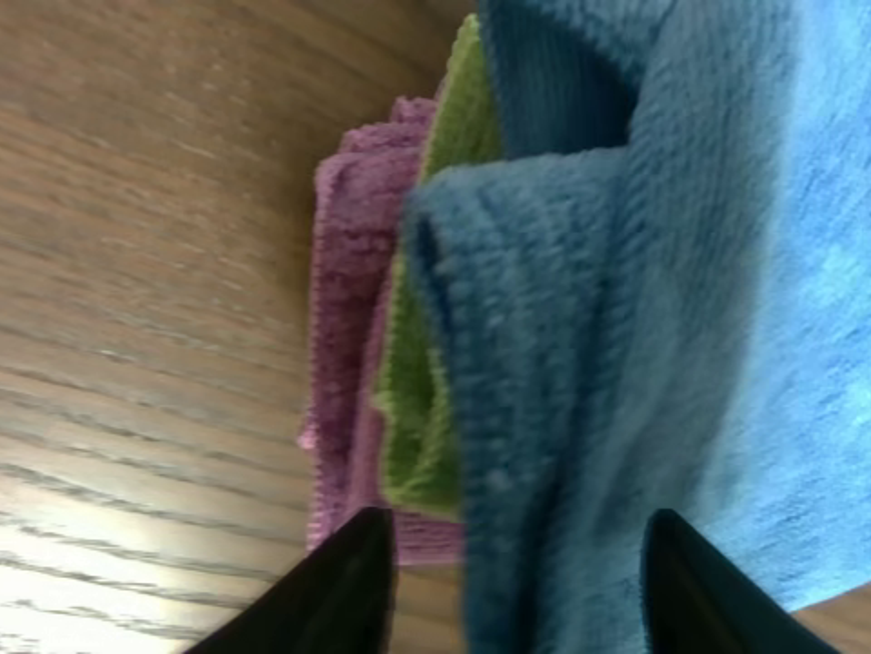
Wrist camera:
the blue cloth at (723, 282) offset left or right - Right by 3.6 cm
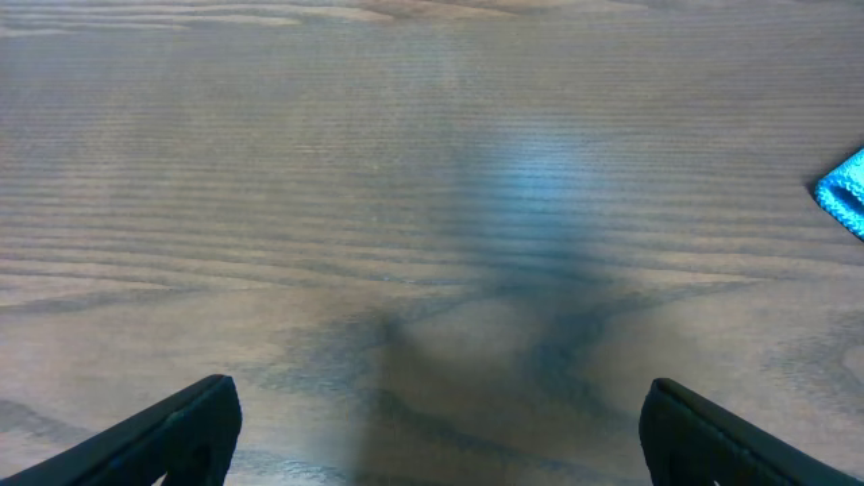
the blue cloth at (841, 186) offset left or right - Right by 19.1 cm
